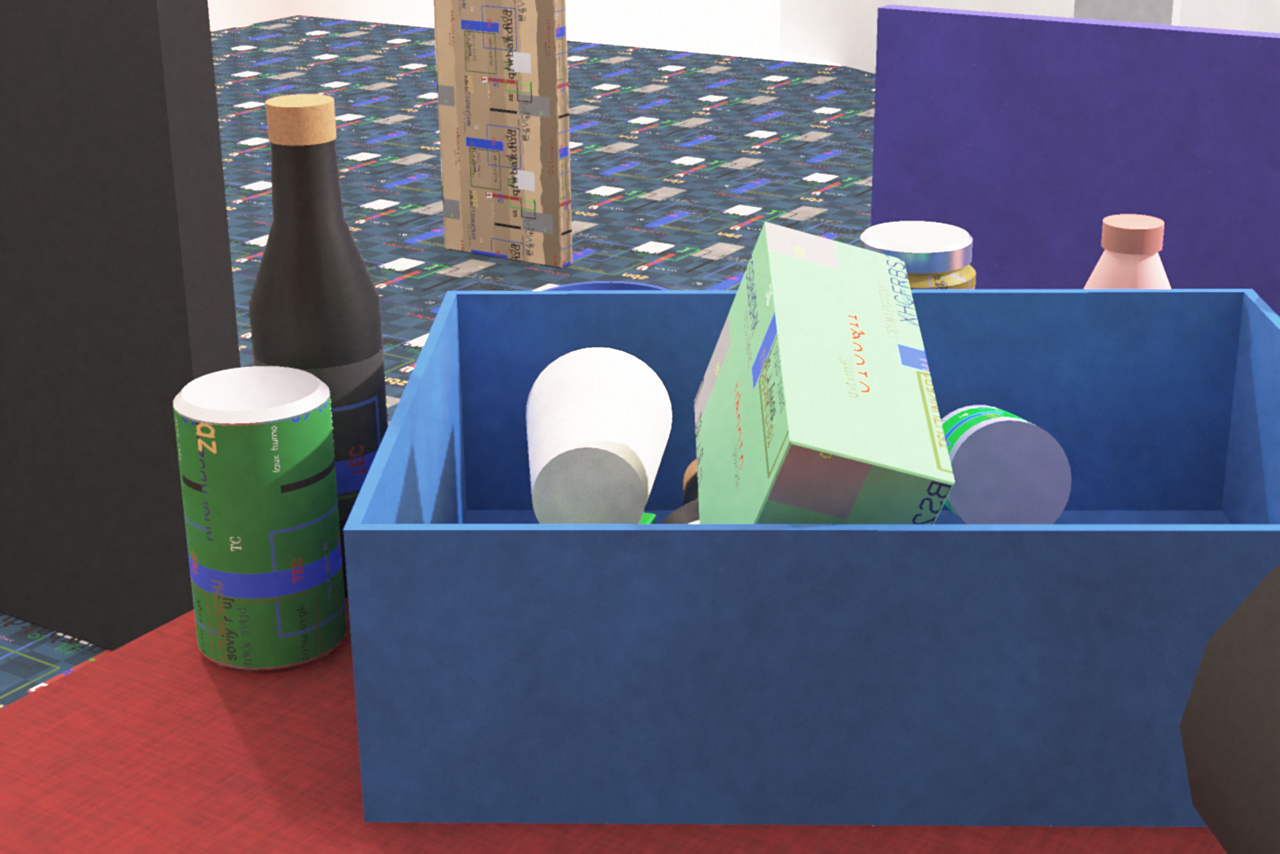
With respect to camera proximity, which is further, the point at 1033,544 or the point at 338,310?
the point at 338,310

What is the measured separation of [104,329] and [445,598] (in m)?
1.47

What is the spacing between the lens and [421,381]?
0.83 meters

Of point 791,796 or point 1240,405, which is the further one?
point 1240,405

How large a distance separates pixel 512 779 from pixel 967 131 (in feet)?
2.70

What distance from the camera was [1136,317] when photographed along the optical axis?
0.95 m

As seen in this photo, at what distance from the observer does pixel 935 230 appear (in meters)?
1.00

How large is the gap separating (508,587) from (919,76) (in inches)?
32.67

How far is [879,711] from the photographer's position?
2.288 ft

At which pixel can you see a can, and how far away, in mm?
(261, 517), 805 mm

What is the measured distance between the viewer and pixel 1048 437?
82.0 cm

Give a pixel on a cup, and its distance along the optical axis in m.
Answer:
(595, 437), 0.851 m

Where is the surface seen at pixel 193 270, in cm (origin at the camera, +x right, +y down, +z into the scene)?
(-46.1, -16.2, 197.5)

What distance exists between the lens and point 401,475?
77.7cm

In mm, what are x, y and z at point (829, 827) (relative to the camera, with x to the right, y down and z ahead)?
(71, 150, 714)

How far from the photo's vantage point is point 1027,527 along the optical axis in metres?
0.67

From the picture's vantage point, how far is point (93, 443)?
212.7cm

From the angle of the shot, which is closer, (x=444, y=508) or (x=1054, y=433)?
(x=444, y=508)

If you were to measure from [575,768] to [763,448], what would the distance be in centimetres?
13.8
